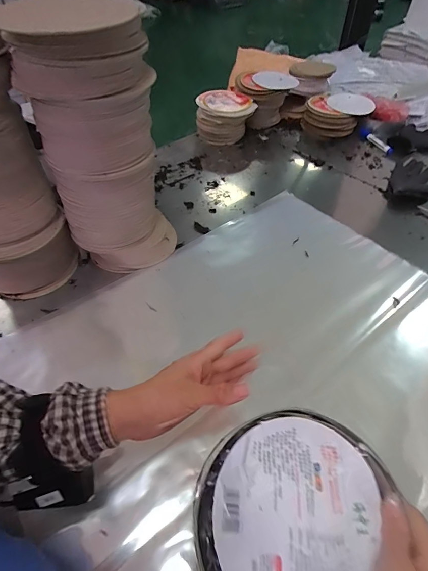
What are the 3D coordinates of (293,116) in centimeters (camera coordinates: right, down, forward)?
(25.2, -53.5, 105.7)

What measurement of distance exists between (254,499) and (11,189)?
496 mm

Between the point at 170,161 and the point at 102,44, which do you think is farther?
the point at 170,161

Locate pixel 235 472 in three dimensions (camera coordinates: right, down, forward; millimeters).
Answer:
(20, 176, 330)

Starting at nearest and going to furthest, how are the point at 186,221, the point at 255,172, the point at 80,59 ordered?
the point at 80,59, the point at 186,221, the point at 255,172

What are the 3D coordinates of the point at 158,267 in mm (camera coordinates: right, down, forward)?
(-107, -35, 643)

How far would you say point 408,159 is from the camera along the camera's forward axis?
0.910 meters

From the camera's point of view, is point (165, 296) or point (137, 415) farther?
point (165, 296)

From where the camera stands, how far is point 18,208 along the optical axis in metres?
0.491

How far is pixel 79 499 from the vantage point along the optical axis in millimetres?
335

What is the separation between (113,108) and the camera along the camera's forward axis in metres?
0.406

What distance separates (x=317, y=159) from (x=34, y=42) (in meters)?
0.751

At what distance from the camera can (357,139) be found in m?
0.982

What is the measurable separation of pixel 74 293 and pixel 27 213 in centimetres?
17.0

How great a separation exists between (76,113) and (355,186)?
700mm

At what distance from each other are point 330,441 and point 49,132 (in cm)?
49.9

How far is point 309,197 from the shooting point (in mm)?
850

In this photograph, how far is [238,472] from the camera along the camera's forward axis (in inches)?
12.99

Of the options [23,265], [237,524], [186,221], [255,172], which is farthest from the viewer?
[255,172]

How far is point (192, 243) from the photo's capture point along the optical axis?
69.4 centimetres

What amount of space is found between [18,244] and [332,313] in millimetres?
528

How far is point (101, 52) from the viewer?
1.159ft

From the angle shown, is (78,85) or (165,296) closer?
(78,85)
